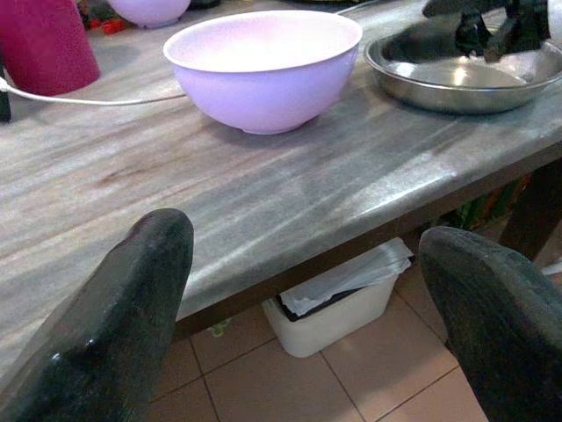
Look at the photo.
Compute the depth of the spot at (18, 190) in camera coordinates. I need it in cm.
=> 24.4 centimeters
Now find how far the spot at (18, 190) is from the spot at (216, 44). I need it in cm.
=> 18.9 centimeters
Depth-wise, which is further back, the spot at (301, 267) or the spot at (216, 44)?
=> the spot at (216, 44)
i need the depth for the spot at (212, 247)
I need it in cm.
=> 19.1 centimeters
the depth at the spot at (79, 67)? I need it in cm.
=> 37.1 centimeters
